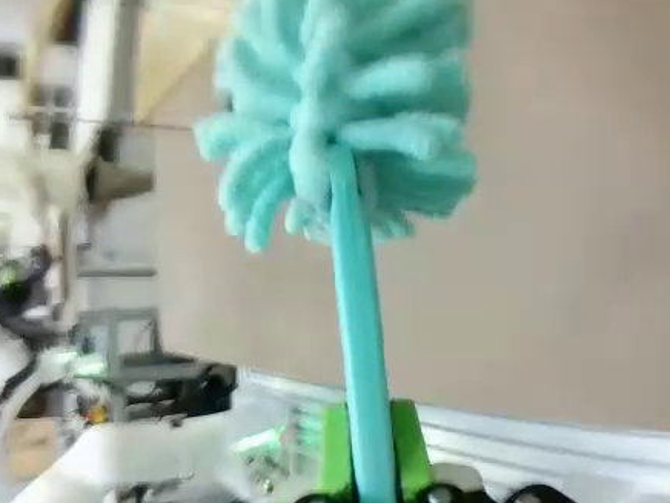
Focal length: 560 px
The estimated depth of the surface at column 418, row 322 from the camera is 0.518 m.
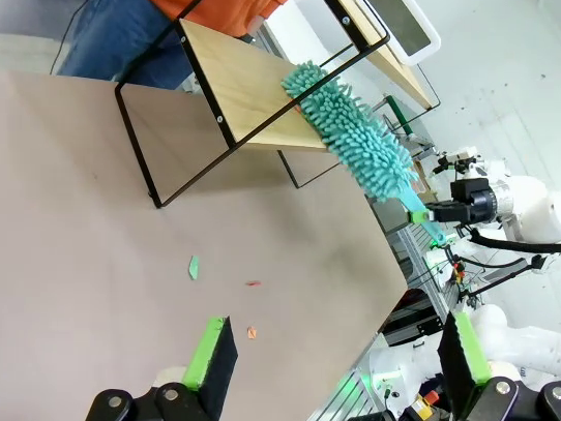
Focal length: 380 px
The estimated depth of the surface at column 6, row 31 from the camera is 1.193 m.
